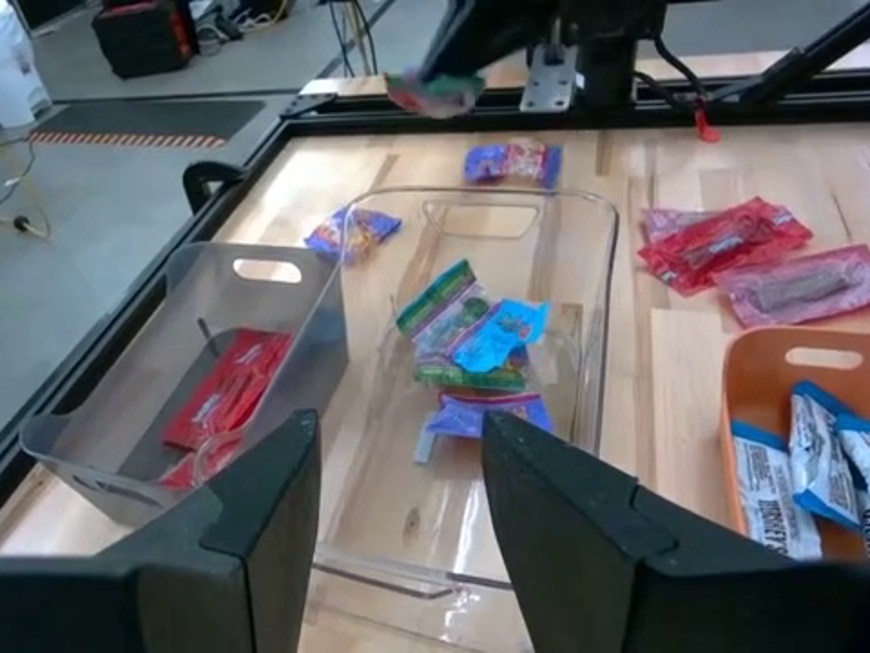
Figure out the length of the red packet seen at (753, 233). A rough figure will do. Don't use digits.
Four inches.
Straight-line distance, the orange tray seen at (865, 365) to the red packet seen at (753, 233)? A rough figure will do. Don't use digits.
Six inches.
